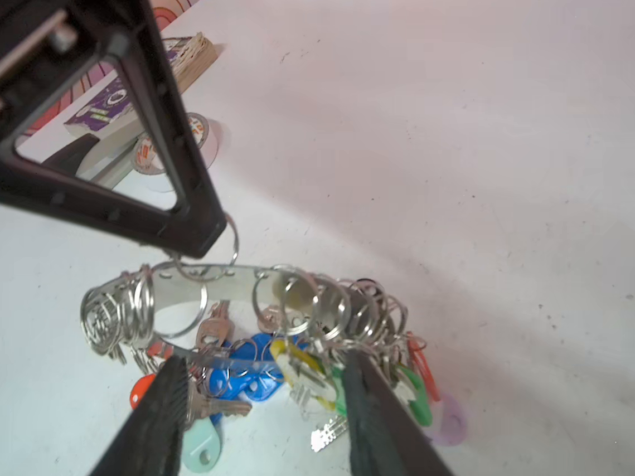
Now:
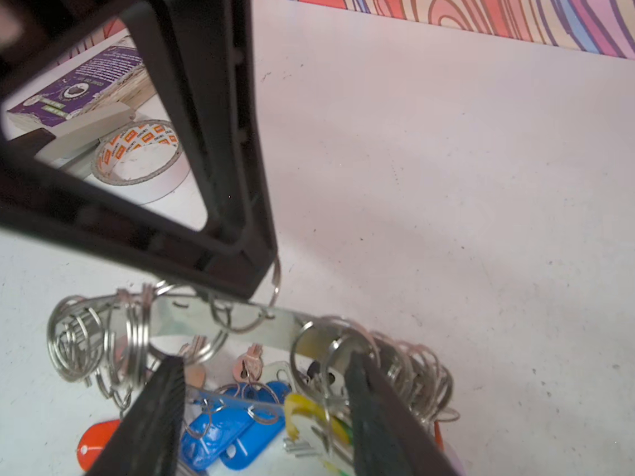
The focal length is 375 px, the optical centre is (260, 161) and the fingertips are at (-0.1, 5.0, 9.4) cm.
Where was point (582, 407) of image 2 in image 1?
[589, 337]
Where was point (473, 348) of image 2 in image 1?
[479, 289]
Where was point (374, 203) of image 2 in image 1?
[386, 164]
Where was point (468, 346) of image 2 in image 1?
[474, 288]
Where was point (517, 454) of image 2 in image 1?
[518, 382]
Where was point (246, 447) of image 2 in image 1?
[266, 383]
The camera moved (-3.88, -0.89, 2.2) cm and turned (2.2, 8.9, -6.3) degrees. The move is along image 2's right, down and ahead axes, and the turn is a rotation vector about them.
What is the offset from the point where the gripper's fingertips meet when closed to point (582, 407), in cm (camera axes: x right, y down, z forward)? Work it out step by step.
In image 1: (589, 337)
Lens distortion: small
With the camera's turn undone = (589, 337) rotated by (-2.2, -8.9, 6.3) degrees = (484, 364)
Shift in x = 484 - 582 = -98 px
Pixels from centre = 484 - 260 = 224 px
Depth = (focal length * move right - pixels from centre * move ahead) / shift = (375 * (-3.88) - 224 * 2.2) / (-98) = (-1455 - 492.8) / (-98) = -1947.8 / (-98) = 19.9 cm
Right of the camera ≈ 17.2 cm
Down from the camera ≈ 12.3 cm
Offset = (right, down, depth) - fingertips = (17.2, 12.3, 19.9) - (-0.1, 5.0, 9.4) = (17.3, 7.3, 10.5) cm
Between the fingers? no
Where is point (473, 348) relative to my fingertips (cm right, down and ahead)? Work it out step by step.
In image 1: (479, 289)
Lens distortion: small
With the camera's turn undone = (479, 289) rotated by (-2.2, -8.9, 6.3) degrees = (395, 315)
Shift in x = 395 - 473 = -78 px
Pixels from centre = 395 - 260 = 135 px
Depth = (focal length * move right - pixels from centre * move ahead) / shift = (375 * (-3.88) - 135 * 2.2) / (-78) = (-1455 - 297) / (-78) = -1752 / (-78) = 22.5 cm
Right of the camera ≈ 12.8 cm
Down from the camera ≈ 10.6 cm
Offset = (right, down, depth) - fingertips = (12.8, 10.6, 22.5) - (-0.1, 5.0, 9.4) = (12.9, 5.6, 13.1) cm
Between the fingers? no
